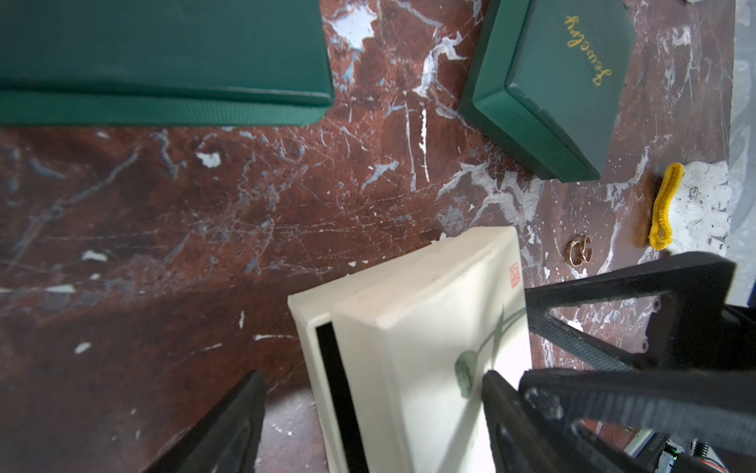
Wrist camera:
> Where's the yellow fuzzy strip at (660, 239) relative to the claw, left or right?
right
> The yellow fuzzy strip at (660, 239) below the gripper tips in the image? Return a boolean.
False
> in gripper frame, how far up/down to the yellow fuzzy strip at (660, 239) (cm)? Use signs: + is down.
3.0
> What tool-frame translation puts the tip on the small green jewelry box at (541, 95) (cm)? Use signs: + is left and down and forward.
-7.1, -8.7, 6.4
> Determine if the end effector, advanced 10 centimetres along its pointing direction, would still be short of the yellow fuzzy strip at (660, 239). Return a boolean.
True
